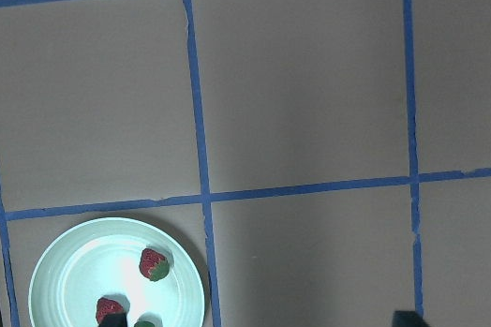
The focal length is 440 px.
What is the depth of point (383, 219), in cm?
50.2
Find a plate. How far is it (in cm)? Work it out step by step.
Position in the image: (90, 264)
Opposite edges: (34, 272), (201, 326)
Span in the image = √((201 − 34)² + (326 − 272)²) = 176 px
Physical span ≈ 19.8 cm
Depth = focal length × physical span ÷ span in the image = 440 × 19.8 ÷ 176 = 49.5 cm
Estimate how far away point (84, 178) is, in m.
0.50
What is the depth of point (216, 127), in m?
0.49
